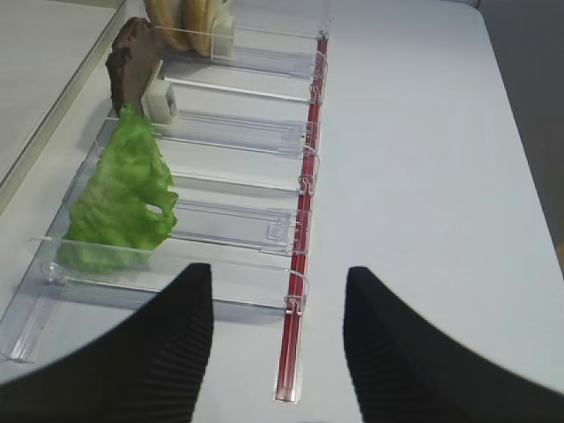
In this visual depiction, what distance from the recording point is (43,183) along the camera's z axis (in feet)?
1.159

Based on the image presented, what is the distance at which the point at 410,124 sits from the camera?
421 mm

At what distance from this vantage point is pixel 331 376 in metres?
0.278

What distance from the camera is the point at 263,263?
320 millimetres

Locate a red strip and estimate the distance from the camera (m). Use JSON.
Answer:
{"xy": [304, 237], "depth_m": 0.332}

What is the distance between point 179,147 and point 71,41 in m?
0.192

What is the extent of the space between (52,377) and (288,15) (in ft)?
1.770

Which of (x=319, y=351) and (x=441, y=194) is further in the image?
(x=441, y=194)

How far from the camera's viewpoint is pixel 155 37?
0.392 meters

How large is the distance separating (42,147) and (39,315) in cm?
15.5

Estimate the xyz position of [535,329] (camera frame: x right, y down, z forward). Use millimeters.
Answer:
(178, 93, 309)

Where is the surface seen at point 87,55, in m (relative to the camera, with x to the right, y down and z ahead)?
(-0.198, -0.144, 0.438)

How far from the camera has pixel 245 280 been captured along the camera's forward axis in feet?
1.017

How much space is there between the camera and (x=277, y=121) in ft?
1.352

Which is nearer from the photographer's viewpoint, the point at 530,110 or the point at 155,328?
the point at 155,328

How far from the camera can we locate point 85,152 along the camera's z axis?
0.376m

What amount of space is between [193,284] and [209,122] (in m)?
0.321
